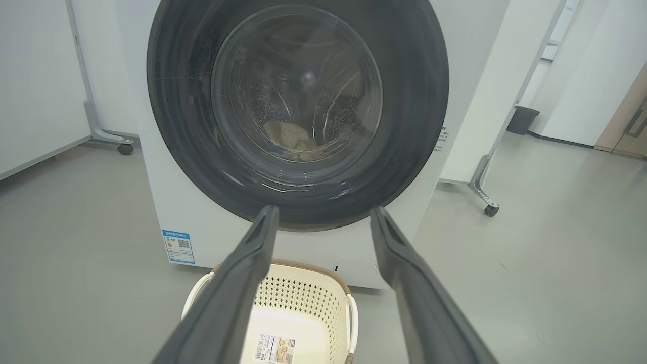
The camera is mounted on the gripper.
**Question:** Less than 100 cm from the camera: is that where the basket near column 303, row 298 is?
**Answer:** yes

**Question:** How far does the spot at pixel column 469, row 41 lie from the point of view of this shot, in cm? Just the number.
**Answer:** 36.9

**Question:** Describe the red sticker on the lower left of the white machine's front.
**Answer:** The sticker on the lower left of the machine is blue and white, not red.

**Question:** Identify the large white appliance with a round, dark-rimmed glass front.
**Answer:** It is a front-loading washing machine.

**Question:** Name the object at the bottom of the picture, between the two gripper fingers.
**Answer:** A plastic basket

